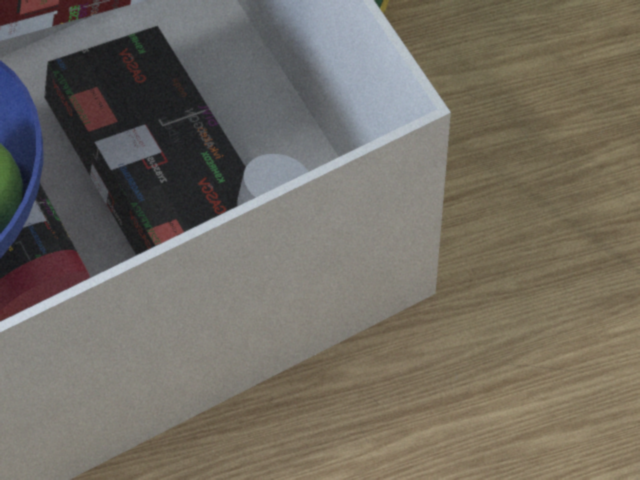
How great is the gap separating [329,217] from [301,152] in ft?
0.713

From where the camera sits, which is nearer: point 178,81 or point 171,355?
point 171,355

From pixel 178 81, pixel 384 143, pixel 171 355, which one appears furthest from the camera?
pixel 178 81

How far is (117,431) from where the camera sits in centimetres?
127.2

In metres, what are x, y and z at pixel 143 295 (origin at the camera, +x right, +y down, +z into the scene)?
(-0.095, 0.030, 1.146)

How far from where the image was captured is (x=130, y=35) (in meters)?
1.391

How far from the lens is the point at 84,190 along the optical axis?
1.385 metres

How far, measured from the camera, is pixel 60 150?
139.9 cm

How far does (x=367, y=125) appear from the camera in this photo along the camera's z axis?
1298 millimetres

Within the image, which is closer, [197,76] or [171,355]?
[171,355]

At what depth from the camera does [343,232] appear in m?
1.209

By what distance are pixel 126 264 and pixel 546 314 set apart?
336mm

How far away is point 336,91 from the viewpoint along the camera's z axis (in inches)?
52.26

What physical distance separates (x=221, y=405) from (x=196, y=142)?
0.169 metres

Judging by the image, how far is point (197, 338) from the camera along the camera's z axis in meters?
1.224

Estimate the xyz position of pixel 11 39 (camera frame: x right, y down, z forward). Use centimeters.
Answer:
(-20.6, -13.4, 142.3)

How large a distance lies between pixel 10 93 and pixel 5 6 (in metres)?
0.051
